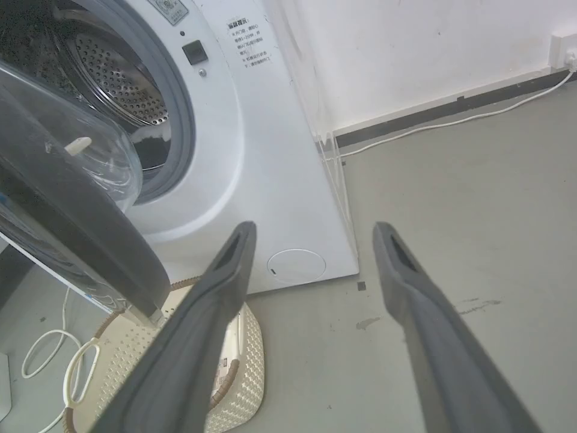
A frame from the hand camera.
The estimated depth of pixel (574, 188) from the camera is 0.562 metres.
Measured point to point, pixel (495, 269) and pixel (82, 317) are 1.037 metres apart.
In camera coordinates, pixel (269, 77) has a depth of 0.334 metres.
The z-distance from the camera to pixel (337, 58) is 0.809 metres.
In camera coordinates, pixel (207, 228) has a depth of 0.506 metres.
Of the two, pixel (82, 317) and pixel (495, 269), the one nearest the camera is pixel (495, 269).
